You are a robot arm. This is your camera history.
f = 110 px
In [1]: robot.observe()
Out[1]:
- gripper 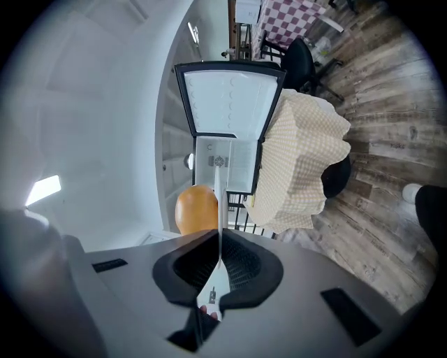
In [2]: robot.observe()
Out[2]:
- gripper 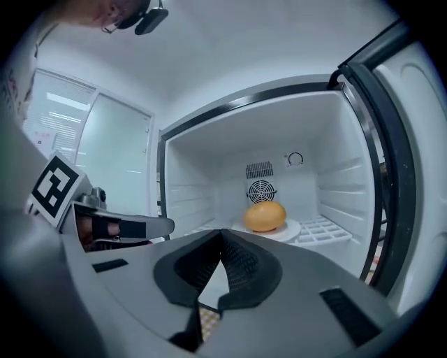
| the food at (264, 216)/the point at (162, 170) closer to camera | food at (264, 216) |
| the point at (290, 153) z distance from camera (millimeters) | 300 |
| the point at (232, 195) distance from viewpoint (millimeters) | 376 |
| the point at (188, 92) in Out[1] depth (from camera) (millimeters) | 398 |
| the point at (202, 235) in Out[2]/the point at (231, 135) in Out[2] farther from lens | point at (231, 135) in Out[2] |
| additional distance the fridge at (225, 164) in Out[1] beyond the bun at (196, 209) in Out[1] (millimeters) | 810 |
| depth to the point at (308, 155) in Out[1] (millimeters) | 324 |
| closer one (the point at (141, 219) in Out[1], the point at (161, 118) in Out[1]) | point at (161, 118) in Out[1] |
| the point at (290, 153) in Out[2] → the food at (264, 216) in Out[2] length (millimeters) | 229 |
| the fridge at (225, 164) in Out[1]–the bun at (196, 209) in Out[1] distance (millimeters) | 827 |
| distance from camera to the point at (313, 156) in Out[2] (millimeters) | 252 |
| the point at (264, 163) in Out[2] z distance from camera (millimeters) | 335 |
